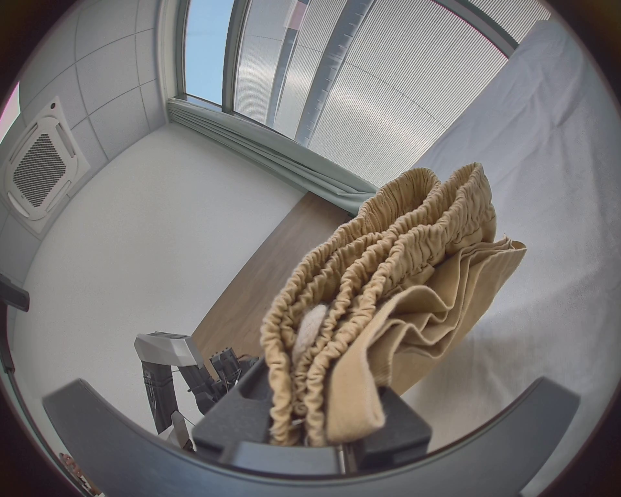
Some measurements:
Camera distance of the spot at [335, 204]?
a) 285.4 cm
b) 124.2 cm
c) 81.9 cm
d) 188.3 cm
b) 124.2 cm
Camera distance of the spot at [325, 162]?
a) 347.6 cm
b) 64.1 cm
c) 197.9 cm
d) 112.6 cm
d) 112.6 cm
Camera distance of the spot at [162, 294]?
a) 47.2 cm
b) 129.9 cm
c) 78.3 cm
c) 78.3 cm
Camera distance of the spot at [246, 115]?
a) 21.8 cm
b) 121.5 cm
c) 38.6 cm
d) 68.5 cm
b) 121.5 cm
Camera distance of the spot at [188, 277]?
a) 153.2 cm
b) 87.4 cm
b) 87.4 cm
